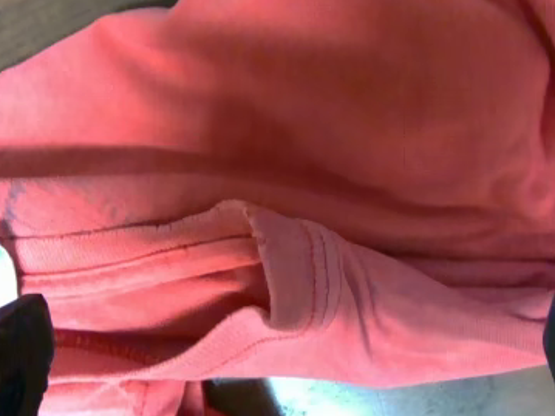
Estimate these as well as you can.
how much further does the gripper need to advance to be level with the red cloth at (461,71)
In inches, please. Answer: 4 in
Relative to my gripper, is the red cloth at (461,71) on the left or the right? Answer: Right
